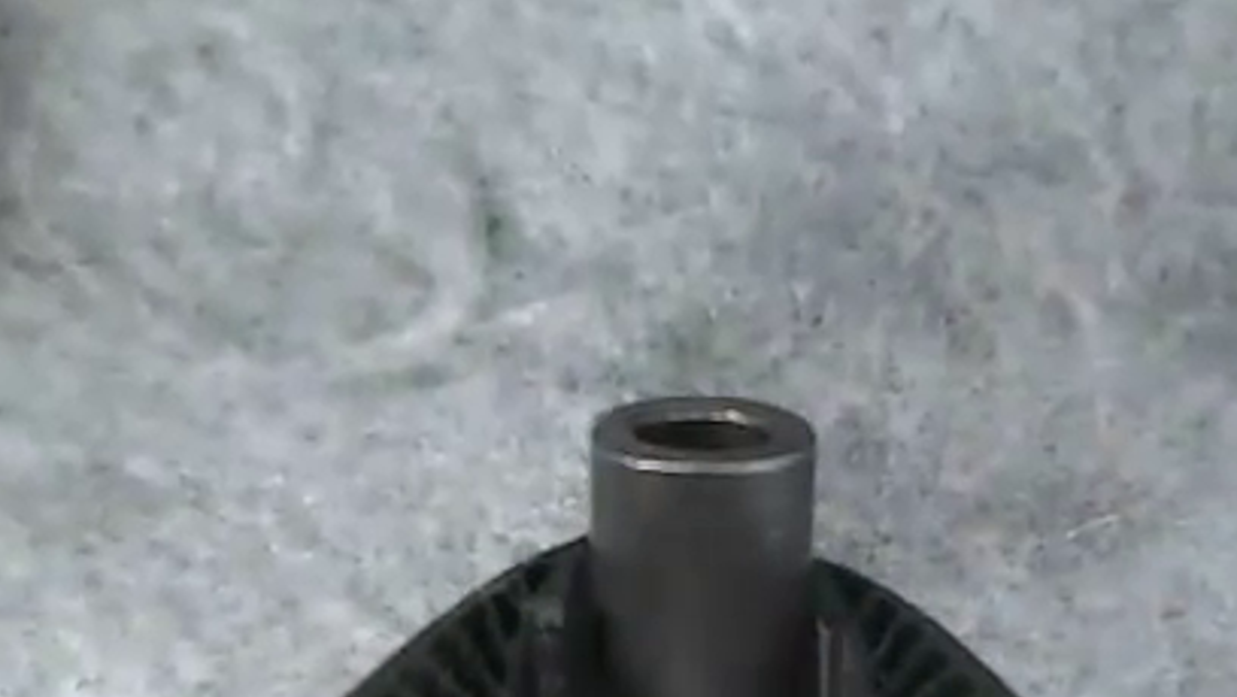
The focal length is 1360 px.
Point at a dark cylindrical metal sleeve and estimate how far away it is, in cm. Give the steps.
Position in the image: (701, 480)
Edge pixels: (601, 627), (811, 627)
Size in the image = 811 - 601 = 210 px
Real size ≈ 1.8 cm
Depth = focal length * real size / size in the image = 1360 * 1.8 / 210 = 11.7 cm
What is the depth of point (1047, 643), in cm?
14.0
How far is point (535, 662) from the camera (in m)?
0.11
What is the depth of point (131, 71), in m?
0.13
